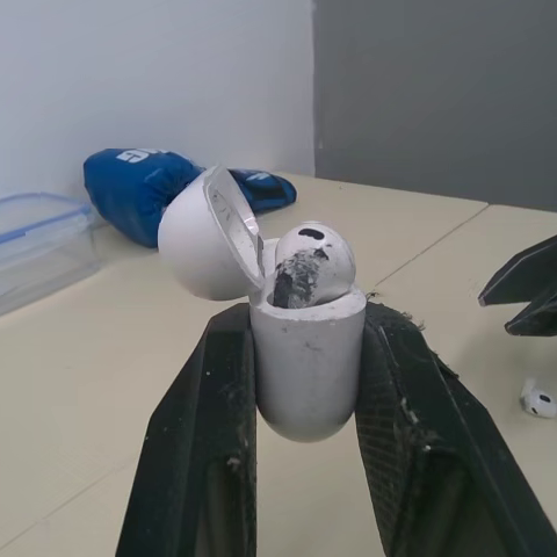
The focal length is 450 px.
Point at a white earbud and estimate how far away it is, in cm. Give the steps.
Position in the image: (537, 403)
Endpoints: (523, 388), (550, 416)
Span in the image = √((550 - 523)² + (416 - 388)²) = 39 px
Actual span ≈ 2.2 cm
Distance = focal length · actual span / span in the image = 450 · 2.2 / 39 = 25.4 cm
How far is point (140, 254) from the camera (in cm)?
54.8
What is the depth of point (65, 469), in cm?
24.1
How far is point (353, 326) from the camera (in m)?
0.074
